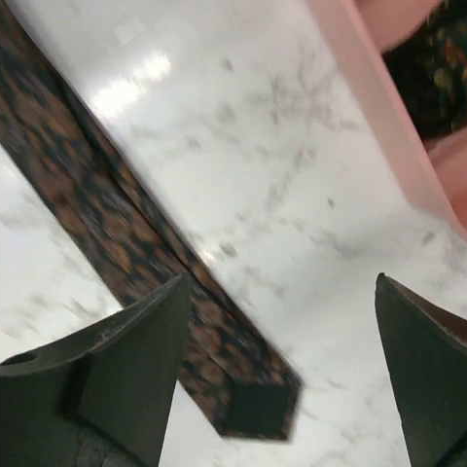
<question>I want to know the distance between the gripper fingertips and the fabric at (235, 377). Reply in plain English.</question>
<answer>From the end effector fingertips to the fabric at (235, 377) it is 17.5 cm.</answer>
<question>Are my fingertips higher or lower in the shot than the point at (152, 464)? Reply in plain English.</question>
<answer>The fingertips are higher in the shot.</answer>
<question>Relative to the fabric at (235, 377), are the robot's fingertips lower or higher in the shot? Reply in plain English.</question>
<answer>In the shot, the robot's fingertips appear higher than the fabric at (235, 377).</answer>
